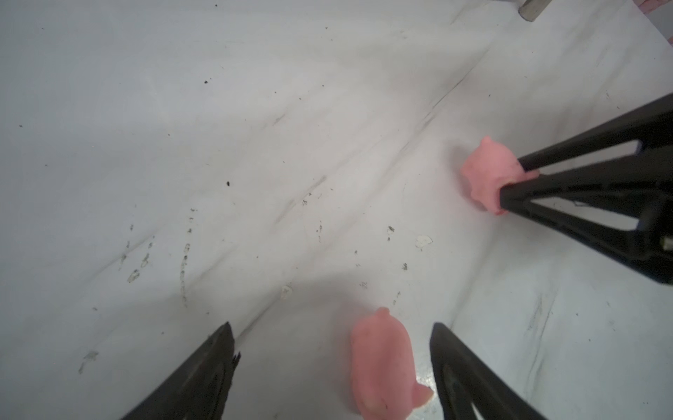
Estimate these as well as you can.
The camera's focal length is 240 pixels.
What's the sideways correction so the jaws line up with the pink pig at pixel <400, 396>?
Right 3 centimeters

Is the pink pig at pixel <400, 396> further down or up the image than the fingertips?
Down

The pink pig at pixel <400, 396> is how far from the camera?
10 centimeters

